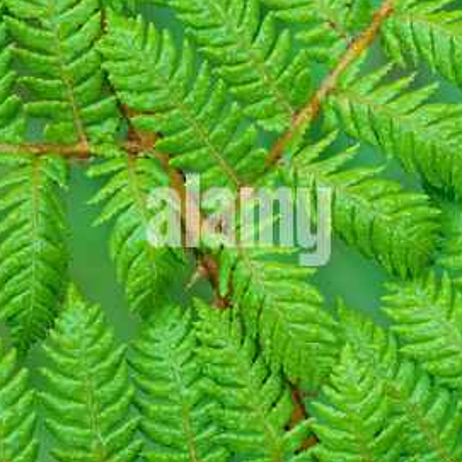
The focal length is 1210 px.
**Question:** the depth at the fern leaflet near column 29, row 244?
(A) 16 cm
(B) 31 cm
**Answer:** B

**Question:** What's the distance from my viewpoint to the surface at column 87, row 355?
(A) 31 cm
(B) 18 cm
(C) 6 cm
(D) 11 cm
**Answer:** A

**Question:** how far away is the surface at column 357, row 389 from the camera in this shot
(A) 64 cm
(B) 31 cm
**Answer:** B

**Question:** Is the separation between the surface at column 418, row 300 and the camera under 20 cm?
(A) Yes
(B) No
**Answer:** B

**Question:** The fern leaflet near column 29, row 244 to the surface at column 418, row 300, how far?
(A) 2 cm
(B) 5 cm
(C) 22 cm
(D) 10 cm
**Answer:** D

**Question:** From this vantage point, how far off is the surface at column 271, row 292?
(A) 13 cm
(B) 20 cm
(C) 31 cm
**Answer:** C

